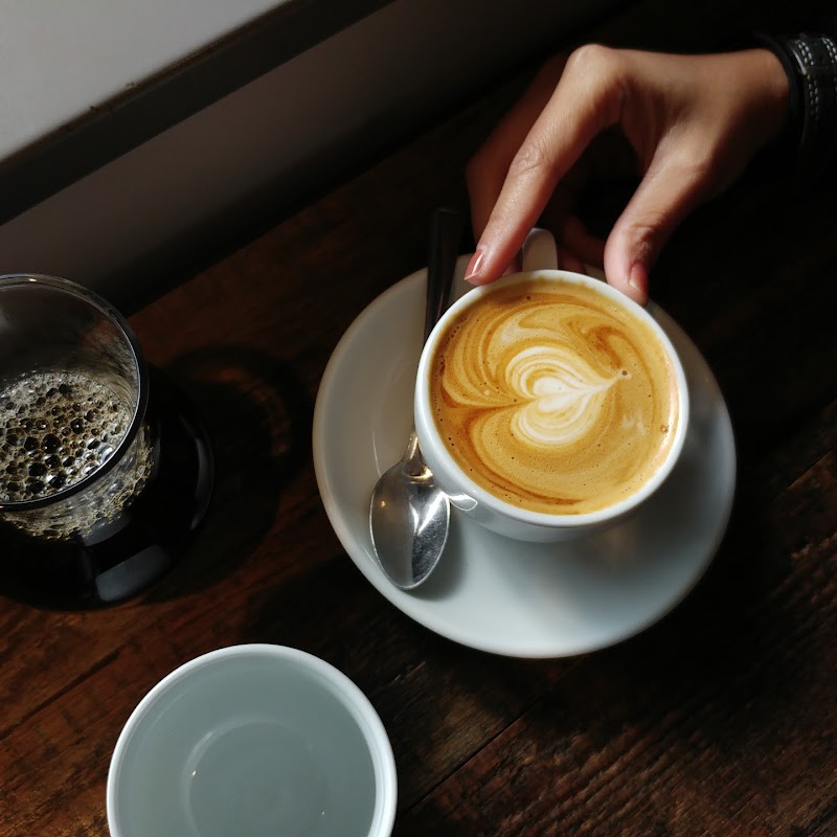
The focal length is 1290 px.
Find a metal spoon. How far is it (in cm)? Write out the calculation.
Position in the image: (410, 478)
Edges: (401, 588), (448, 211)
Size in pixels = √((448 - 401)² + (588 - 211)²) = 380 px
True size ≈ 13.9 cm
Distance from the camera = focal length · true size / size in pixels = 1290 · 13.9 / 380 = 47.2 cm
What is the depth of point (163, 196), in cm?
50.9
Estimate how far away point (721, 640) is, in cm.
49.0
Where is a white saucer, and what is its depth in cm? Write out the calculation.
Position in the image: (495, 564)
Edges: (316, 416), (693, 586)
Size in pixels = √((693 - 316)² + (586 - 416)²) = 414 px
True size ≈ 15.0 cm
Distance from the camera = focal length · true size / size in pixels = 1290 · 15.0 / 414 = 46.7 cm
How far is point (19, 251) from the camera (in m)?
0.489
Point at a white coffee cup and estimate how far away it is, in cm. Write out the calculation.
Position in the image: (491, 500)
Edges: (518, 538), (549, 234)
Size in pixels = √((549 - 518)² + (538 - 234)²) = 306 px
True size ≈ 10.4 cm
Distance from the camera = focal length · true size / size in pixels = 1290 · 10.4 / 306 = 43.8 cm
